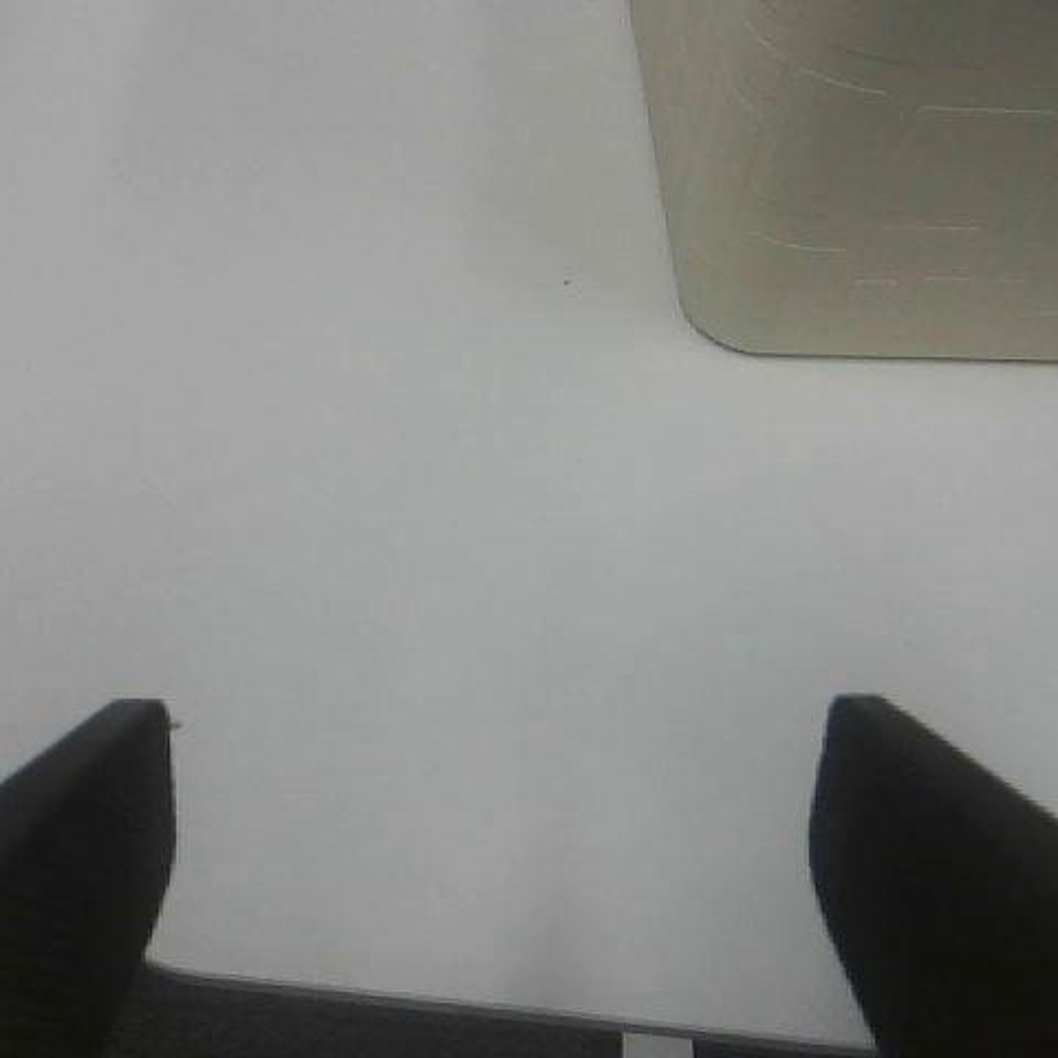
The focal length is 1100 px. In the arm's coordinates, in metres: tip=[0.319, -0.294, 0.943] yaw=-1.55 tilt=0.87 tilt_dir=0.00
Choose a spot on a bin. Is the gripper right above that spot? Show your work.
Bin: pixel (913, 199)
Going straight down, the gripper lands at: (453, 973)
Error right in the image ~ 0.149 m
Error up in the image ~ 0.229 m
Image right, in the arm's axes = (cos(yaw), sin(yaw)) = (cos(-1.55), sin(-1.55)) = (0.021, -1.000)
Image up, in the arm's axes = (-sin(yaw), cos(yaw)) = (1.000, 0.021)
Move = error right * image right + error up * image up = 0.149 * (0.021, -1.000) + 0.229 * (1.000, 0.021) = (0.232, -0.144) m
Goal = tip + move = (0.319, -0.294) + (0.232, -0.144) = (0.551, -0.438) m
Length of the move = sqrt(0.232**2 + (-0.144)**2) = 0.273 m
Lined up (within 0.02 m)? 0.273 >= 0.02, so no
